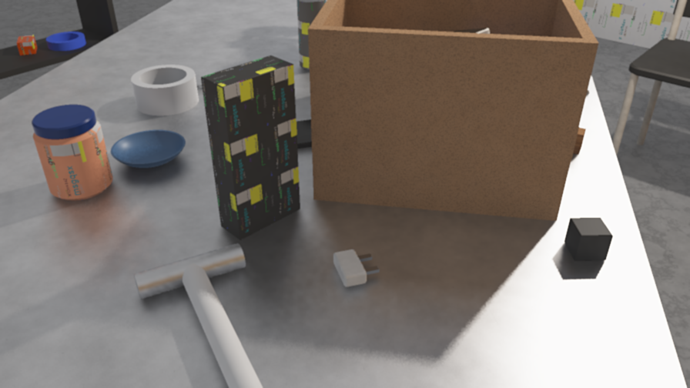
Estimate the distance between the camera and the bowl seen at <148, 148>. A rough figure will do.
87 centimeters
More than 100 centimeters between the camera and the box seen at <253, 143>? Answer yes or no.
no
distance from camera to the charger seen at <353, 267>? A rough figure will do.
63 centimeters
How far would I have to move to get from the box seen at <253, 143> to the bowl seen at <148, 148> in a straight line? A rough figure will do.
29 centimeters
